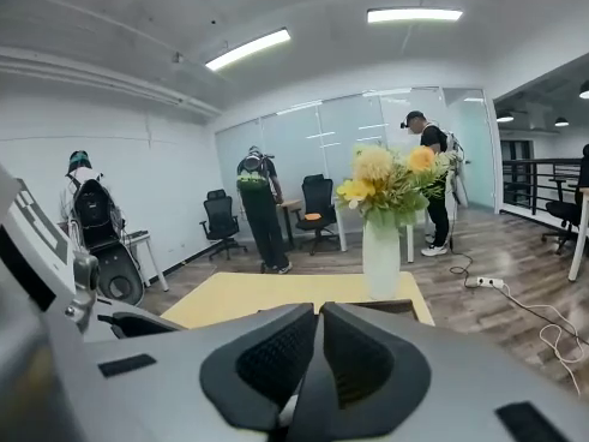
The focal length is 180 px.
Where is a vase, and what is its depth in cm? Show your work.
Location: (379, 242)
Edges: (364, 260), (400, 260)
Span in the image = 400 − 364 = 36 px
Physical span ≈ 6.1 cm
Distance from the camera = focal length × physical span ÷ span in the image = 180 × 6.1 ÷ 36 = 30.5 cm
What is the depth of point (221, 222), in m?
2.910
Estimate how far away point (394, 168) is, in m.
0.229
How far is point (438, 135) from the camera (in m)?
1.380
